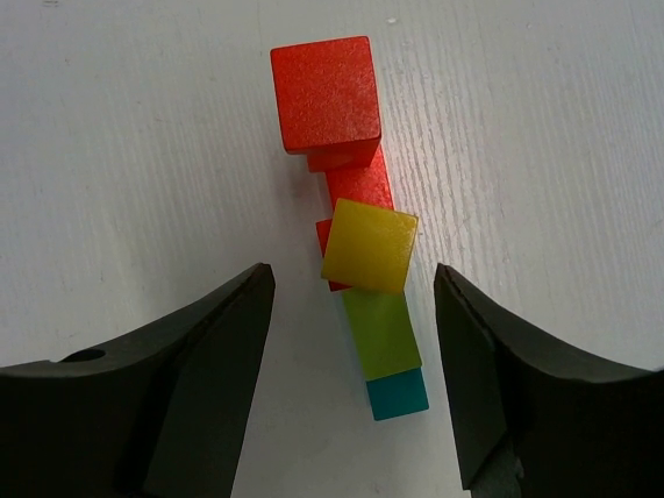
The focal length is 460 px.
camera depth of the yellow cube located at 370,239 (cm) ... 13.6
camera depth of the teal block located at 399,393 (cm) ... 19.9
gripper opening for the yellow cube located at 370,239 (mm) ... 25
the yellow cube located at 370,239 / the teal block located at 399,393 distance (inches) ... 3.7
